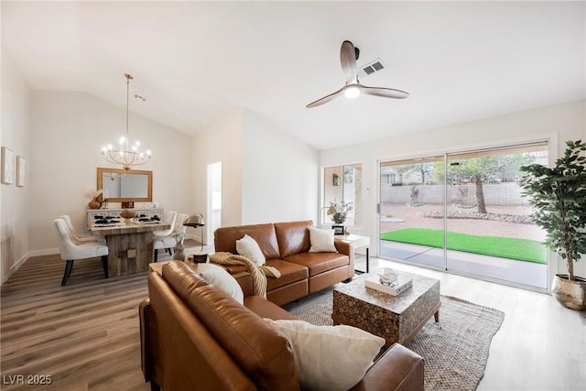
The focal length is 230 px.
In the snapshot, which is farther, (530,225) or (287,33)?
(530,225)

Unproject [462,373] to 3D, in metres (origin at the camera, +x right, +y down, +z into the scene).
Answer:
(1.28, 1.34, 1.77)

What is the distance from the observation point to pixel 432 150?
418 centimetres

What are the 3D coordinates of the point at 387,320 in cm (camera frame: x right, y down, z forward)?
(74, 97, 183)

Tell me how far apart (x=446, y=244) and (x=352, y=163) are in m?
2.41

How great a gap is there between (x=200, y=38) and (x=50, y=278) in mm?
4151

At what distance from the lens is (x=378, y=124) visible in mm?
4355

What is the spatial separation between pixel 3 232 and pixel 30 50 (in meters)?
2.79

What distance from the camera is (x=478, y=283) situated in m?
3.51

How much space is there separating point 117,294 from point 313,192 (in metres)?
4.22

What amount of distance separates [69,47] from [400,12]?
470 cm

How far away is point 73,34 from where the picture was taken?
328 cm

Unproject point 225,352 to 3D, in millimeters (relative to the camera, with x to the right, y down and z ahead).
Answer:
(-228, 532, 797)

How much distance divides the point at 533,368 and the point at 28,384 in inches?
148

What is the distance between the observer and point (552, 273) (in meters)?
3.15

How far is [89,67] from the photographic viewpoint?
4.21 m

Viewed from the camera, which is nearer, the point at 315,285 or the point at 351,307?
the point at 351,307

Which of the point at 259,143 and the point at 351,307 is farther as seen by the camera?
the point at 259,143

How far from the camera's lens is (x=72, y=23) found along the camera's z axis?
3.06 m

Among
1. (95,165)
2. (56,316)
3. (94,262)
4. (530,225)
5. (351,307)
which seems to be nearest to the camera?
(351,307)

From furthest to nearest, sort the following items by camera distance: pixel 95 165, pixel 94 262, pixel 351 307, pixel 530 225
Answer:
pixel 95 165, pixel 94 262, pixel 530 225, pixel 351 307

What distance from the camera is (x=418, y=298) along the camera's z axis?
2031mm

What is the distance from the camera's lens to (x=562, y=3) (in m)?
1.94
